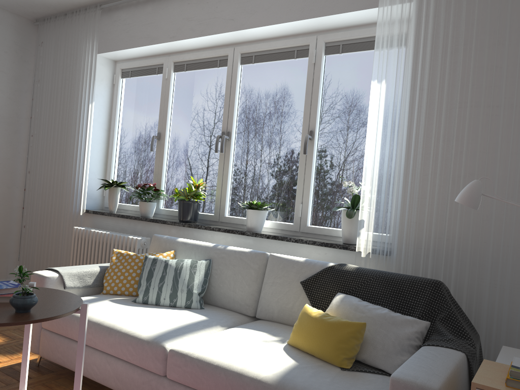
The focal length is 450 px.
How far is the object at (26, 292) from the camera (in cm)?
168.4
